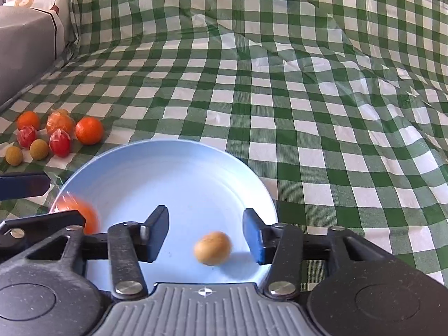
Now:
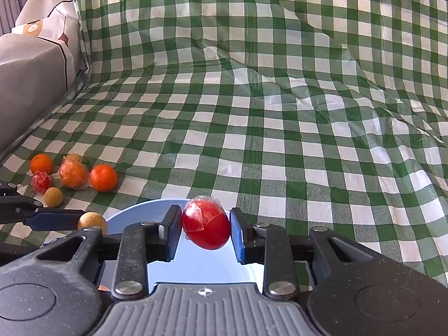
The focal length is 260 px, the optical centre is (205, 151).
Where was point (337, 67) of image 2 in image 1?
[322, 35]
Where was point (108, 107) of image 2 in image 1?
[96, 71]
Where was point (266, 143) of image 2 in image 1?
[254, 98]
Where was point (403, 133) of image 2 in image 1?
[390, 93]
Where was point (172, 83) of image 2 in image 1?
[160, 49]
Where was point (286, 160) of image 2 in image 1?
[275, 112]
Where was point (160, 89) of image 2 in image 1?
[149, 55]
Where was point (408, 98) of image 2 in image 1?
[394, 66]
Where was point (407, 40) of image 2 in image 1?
[392, 13]
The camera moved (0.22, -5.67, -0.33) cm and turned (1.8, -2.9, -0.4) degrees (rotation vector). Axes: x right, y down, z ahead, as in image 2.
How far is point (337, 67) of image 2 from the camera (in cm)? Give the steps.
Same point in image 1: (322, 35)
Lens distortion: too large to triangulate
Depth by eye ≈ 47.7 cm
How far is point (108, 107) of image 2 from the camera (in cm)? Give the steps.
Same point in image 1: (96, 71)
Lens distortion: too large to triangulate
Depth by eye ≈ 48.0 cm
